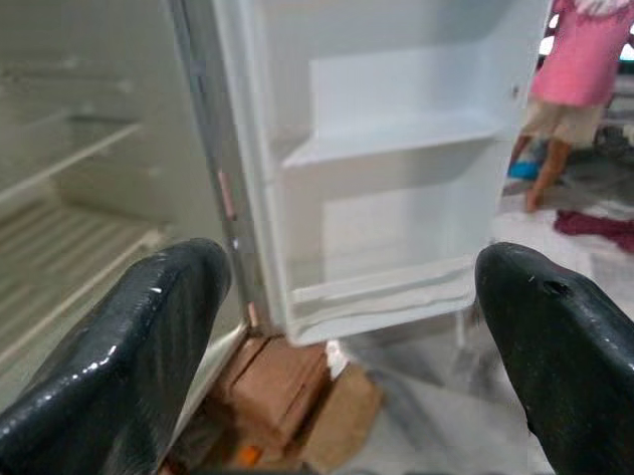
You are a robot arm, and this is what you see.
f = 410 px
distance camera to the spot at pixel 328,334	72.8 centimetres
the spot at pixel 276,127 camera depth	55.4 centimetres
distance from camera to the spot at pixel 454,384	95.9 centimetres
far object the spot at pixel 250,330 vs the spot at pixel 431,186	The spot at pixel 250,330
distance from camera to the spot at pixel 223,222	66.7 centimetres
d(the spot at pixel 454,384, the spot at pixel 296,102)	76.3 centimetres
